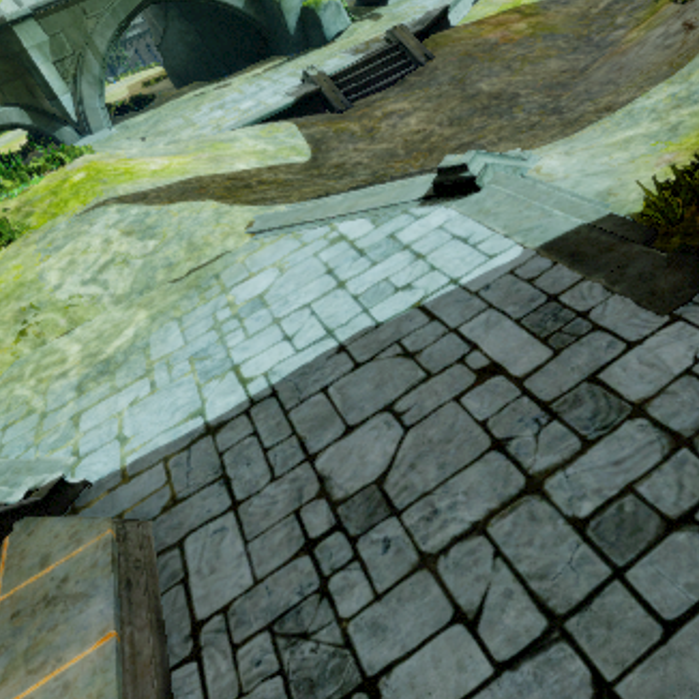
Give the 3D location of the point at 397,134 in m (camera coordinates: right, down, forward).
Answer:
(1.18, -5.22, 15.95)

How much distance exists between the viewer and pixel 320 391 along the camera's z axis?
274 inches

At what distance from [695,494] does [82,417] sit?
6904 millimetres

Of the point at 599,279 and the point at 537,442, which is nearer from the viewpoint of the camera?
the point at 537,442

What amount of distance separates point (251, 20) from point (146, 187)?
1581cm

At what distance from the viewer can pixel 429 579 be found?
4684mm

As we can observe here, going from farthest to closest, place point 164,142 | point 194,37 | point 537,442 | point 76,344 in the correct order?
1. point 194,37
2. point 164,142
3. point 76,344
4. point 537,442

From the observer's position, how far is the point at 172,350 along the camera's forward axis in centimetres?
913

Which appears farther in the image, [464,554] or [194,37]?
[194,37]

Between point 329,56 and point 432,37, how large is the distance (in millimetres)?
3799

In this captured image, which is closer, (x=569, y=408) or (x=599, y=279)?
(x=569, y=408)

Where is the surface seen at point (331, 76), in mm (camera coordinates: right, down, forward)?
(-515, -8187, 19779)

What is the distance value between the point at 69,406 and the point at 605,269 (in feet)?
21.6

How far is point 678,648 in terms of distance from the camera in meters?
3.61

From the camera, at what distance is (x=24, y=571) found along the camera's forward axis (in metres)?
6.26

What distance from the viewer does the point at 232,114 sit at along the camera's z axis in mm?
20699

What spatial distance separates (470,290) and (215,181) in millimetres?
8789

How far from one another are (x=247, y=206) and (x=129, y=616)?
834cm

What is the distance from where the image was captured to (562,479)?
4.77 m

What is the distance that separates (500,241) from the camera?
7724mm

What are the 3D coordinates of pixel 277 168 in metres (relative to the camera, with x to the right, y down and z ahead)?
(-1.57, -4.16, 15.47)

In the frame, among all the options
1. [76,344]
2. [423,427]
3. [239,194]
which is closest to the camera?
[423,427]

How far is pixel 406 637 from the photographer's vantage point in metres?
4.46
